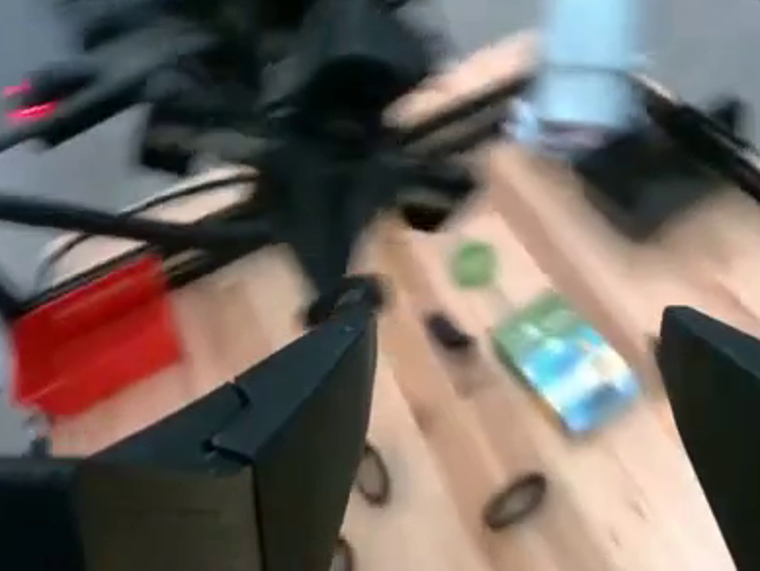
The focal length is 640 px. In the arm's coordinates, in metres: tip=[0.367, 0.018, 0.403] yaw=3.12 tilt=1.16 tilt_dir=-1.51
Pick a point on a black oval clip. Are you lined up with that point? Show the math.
Black oval clip: pixel (522, 495)
Spot straight below the gripper: below the image
Offset right in the image ≈ -0.040 m
Offset up in the image ≈ 0.135 m
Image right, in the arm's axes = (cos(yaw), sin(yaw)) = (cos(3.12), sin(3.12)) = (-1.000, 0.022)
Image up, in the arm's axes = (-sin(yaw), cos(yaw)) = (-0.022, -1.000)
Move = offset right × image right + offset up × image up = -0.040 × (-1.000, 0.022) + 0.135 × (-0.022, -1.000) = (0.037, -0.136) m
Goal = tip + move = (0.367, 0.018) + (0.037, -0.136) = (0.404, -0.118) m
Distance to move = √(0.037² + (-0.136)²) = 0.141 m
Lined up (within 0.02 m)? 0.141 ≥ 0.02, so no
